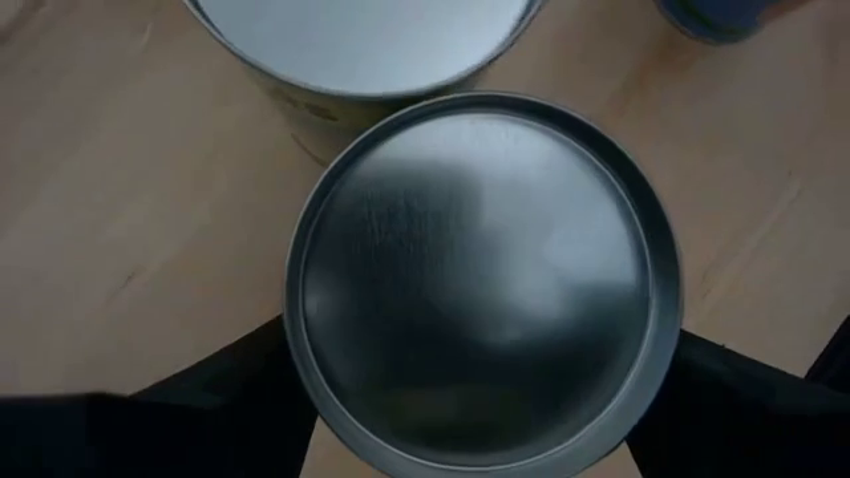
How far away is the silver-lidded can at (485, 284) from the hand's fingertips? -> approximately 3.9 cm
